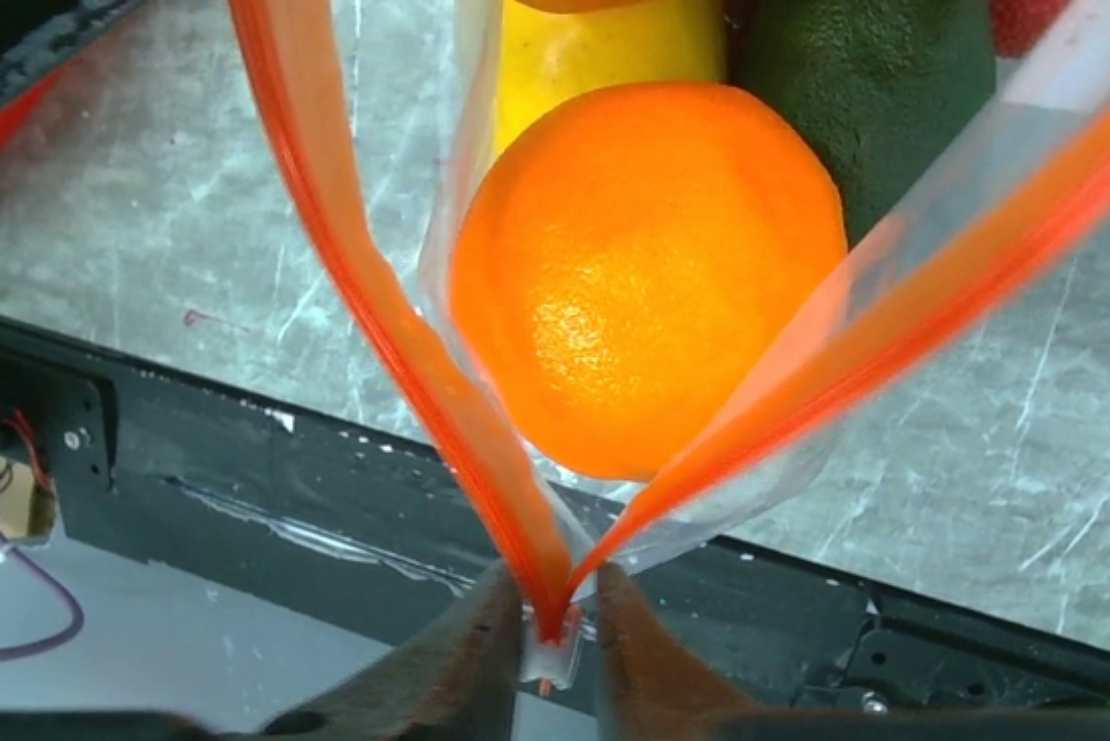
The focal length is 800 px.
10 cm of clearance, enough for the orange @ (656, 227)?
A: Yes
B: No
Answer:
A: Yes
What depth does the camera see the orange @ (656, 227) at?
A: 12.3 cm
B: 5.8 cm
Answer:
A: 12.3 cm
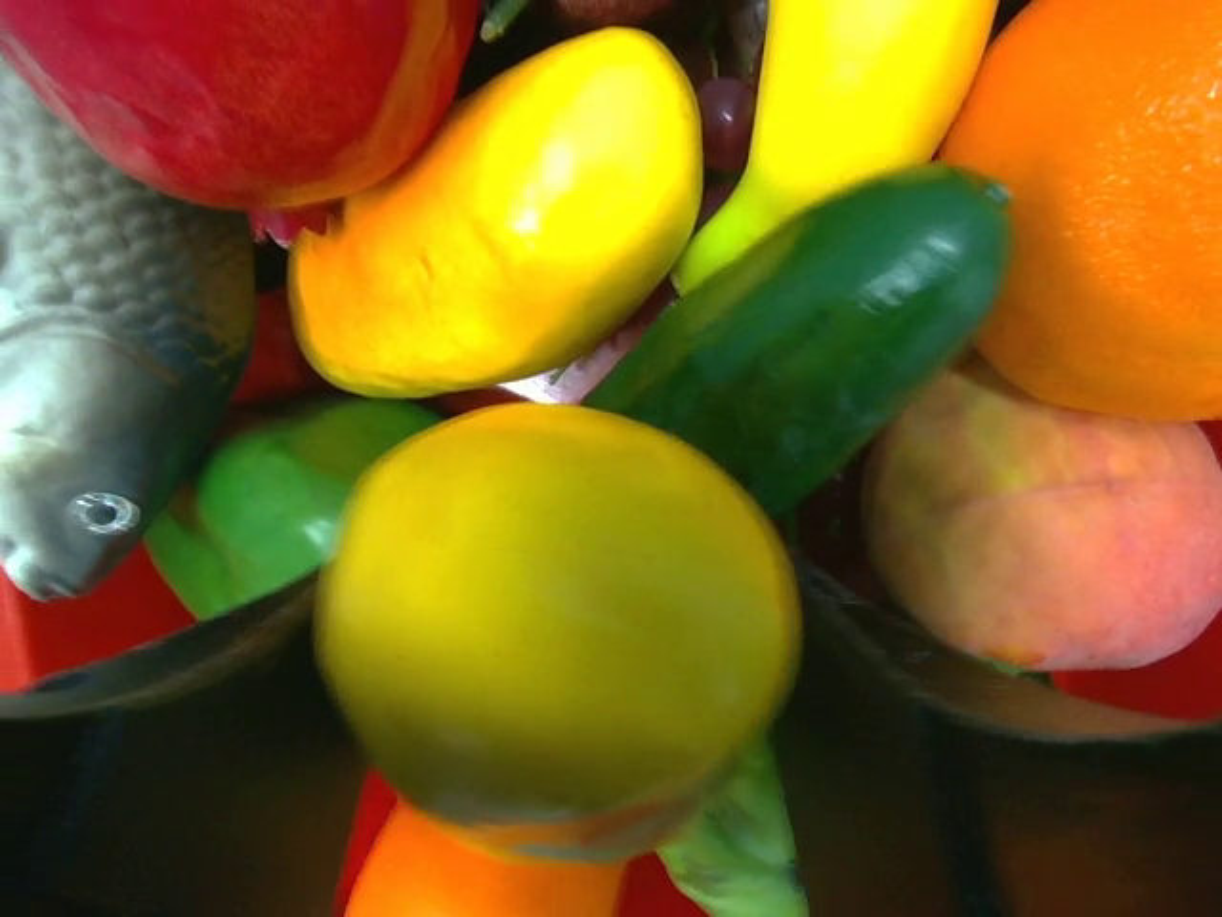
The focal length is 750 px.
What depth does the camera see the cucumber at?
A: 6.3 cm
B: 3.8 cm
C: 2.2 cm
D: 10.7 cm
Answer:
D: 10.7 cm
